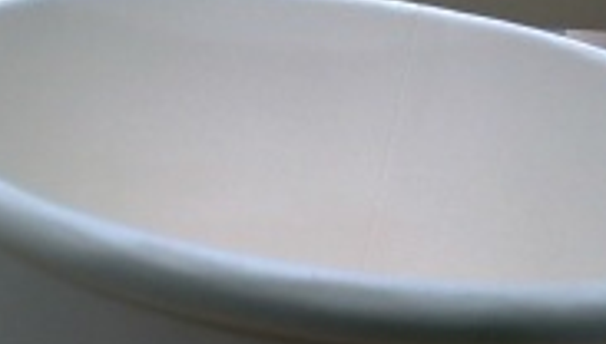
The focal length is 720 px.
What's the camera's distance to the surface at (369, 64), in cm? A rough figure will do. 12
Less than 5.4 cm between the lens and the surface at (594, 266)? no
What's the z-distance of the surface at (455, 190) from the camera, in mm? 113
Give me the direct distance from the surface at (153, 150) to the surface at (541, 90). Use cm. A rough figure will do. 6
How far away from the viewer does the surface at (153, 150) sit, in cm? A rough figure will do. 10
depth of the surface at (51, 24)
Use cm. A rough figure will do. 9
